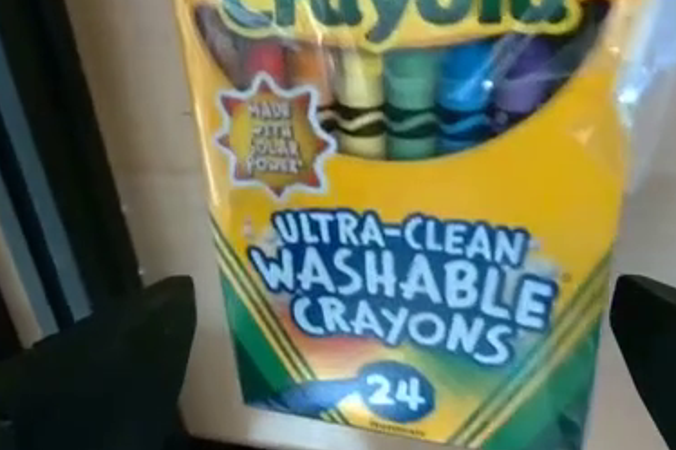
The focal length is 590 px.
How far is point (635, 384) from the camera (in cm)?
9.1
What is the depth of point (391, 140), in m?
0.092
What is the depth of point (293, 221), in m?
0.105
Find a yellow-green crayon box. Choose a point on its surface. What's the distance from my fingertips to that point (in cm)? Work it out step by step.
Where the fingertips would meet: at (393, 306), depth ≈ 11.0 cm
Yellow-green crayon box: at (416, 203), depth ≈ 9.6 cm
Ahead = object depth - fingertip depth = 9.6 - 11.0 = -1.4 cm
Right of the fingertips ≈ 0.2 cm
Down from the fingertips ≈ -1.9 cm
Straight-line distance = √(ahead² + right² + down²) = √((-1.4)² + 0.2² + (-1.9)²) = 2.4 cm
